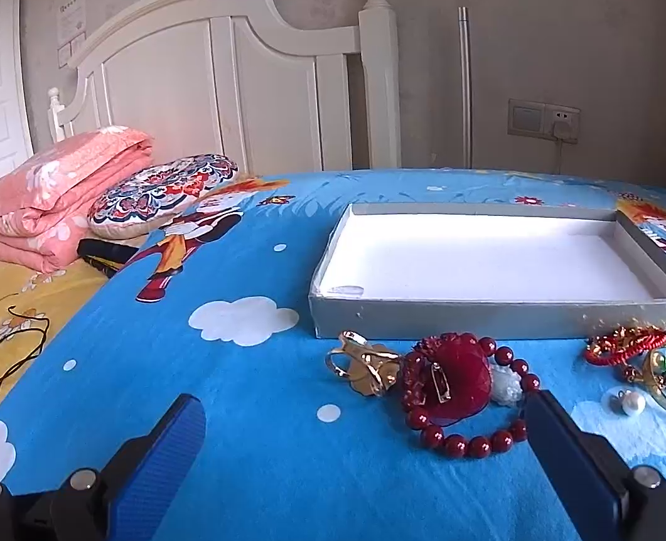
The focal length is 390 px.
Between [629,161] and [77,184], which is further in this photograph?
[77,184]

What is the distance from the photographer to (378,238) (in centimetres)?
36.4

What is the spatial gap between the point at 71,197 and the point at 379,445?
106.0 cm

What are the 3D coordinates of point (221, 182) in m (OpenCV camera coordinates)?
(-0.234, -0.185, 0.776)

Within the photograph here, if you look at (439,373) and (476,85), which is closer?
(439,373)

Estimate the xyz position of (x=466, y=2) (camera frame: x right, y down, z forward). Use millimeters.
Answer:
(288, -620, 693)

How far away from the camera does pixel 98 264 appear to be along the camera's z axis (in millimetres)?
781

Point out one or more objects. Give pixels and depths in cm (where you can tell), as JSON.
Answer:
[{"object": "gold clip", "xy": [365, 369], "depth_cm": 20.5}, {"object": "folded pink quilt", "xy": [60, 202], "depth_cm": 83.8}, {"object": "red bead bracelet", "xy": [468, 444]}, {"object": "loose pearl", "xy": [633, 405], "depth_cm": 15.2}, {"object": "patterned pillow", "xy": [161, 186], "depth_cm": 72.4}, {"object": "shallow grey box", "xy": [506, 309], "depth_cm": 21.3}]

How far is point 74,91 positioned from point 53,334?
1.296m

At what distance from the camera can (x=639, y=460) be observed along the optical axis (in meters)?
0.131

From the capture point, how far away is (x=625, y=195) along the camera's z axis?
18.29 inches

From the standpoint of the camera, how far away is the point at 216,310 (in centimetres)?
29.6

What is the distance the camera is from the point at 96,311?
0.315 meters

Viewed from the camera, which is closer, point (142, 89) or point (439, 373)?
point (439, 373)

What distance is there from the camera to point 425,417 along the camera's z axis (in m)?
0.171

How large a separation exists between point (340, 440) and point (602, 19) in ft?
3.182

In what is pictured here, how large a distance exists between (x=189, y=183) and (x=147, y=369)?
56.8cm

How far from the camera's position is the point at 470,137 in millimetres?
773
